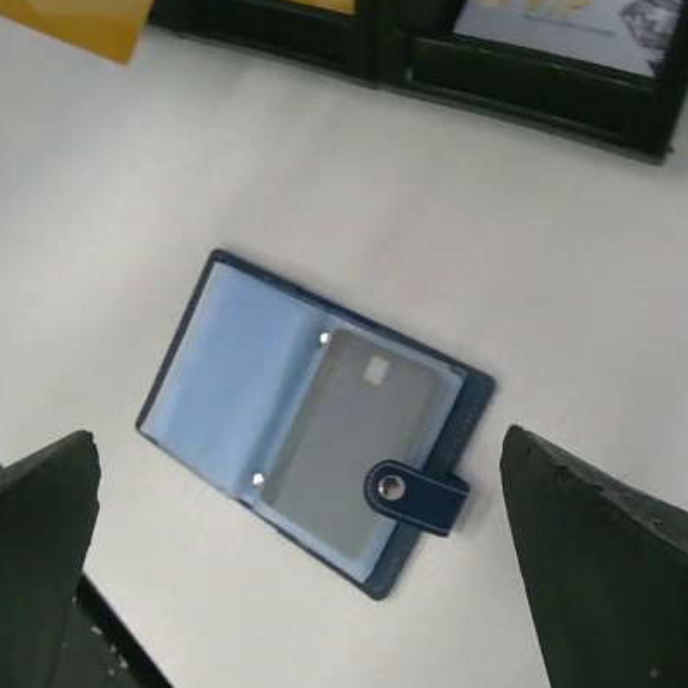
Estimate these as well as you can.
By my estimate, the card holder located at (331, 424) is thirty centimetres from the camera.
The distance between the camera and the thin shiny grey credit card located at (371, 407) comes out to twenty-nine centimetres.
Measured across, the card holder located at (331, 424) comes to ten centimetres.
